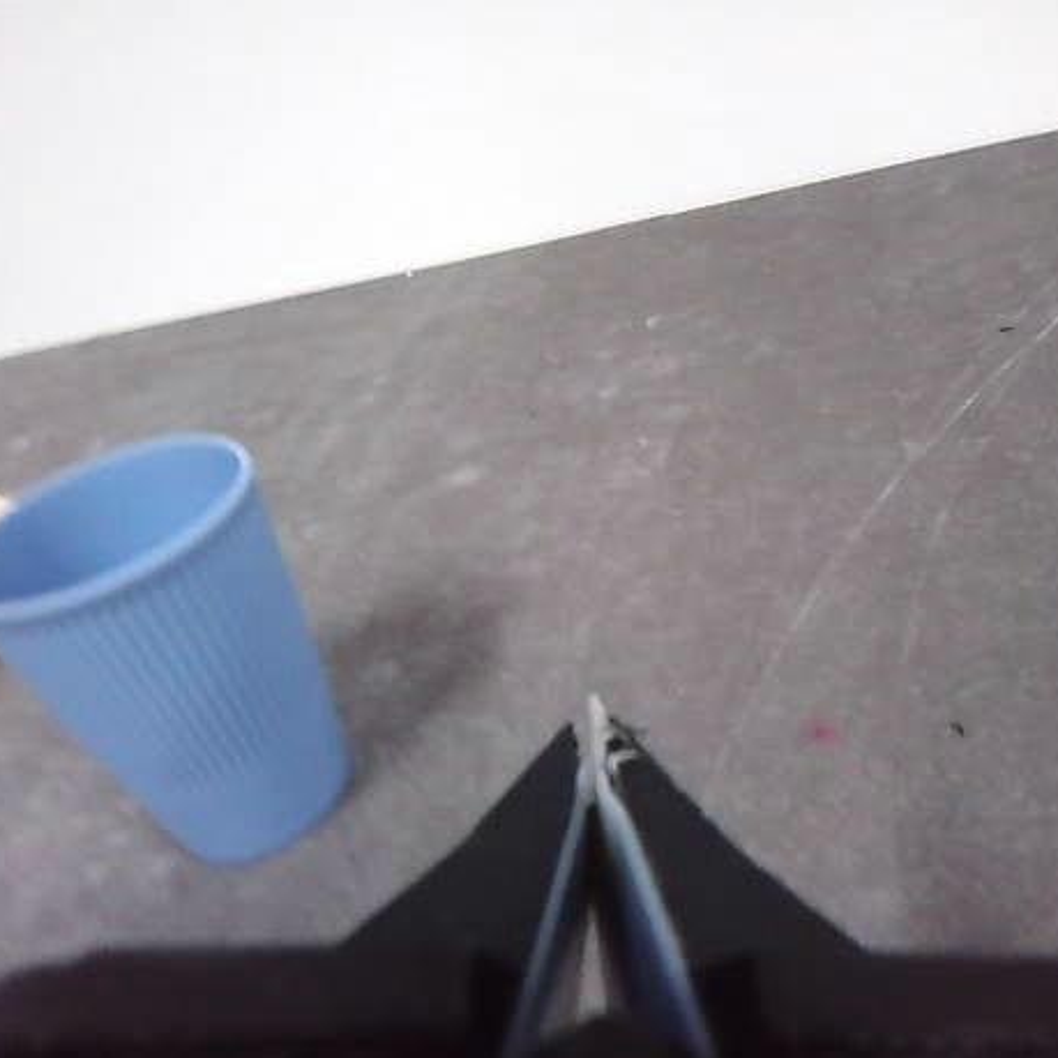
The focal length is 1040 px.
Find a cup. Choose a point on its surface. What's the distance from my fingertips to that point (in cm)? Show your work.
Where the fingertips would meet: at (593, 750), depth ≈ 13.4 cm
Cup: at (153, 646), depth ≈ 25.8 cm
Forward = object depth − fingertip depth = 25.8 − 13.4 = 12.4 cm
Right of the fingertips ≈ -10.9 cm
Down from the fingertips ≈ -0.2 cm
Distance = √(forward² + right² + down²) = √(12.4² + (-10.9)² + (-0.2)²) = 16.5 cm
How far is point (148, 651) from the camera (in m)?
0.258
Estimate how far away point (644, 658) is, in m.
0.342
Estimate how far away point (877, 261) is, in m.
0.562
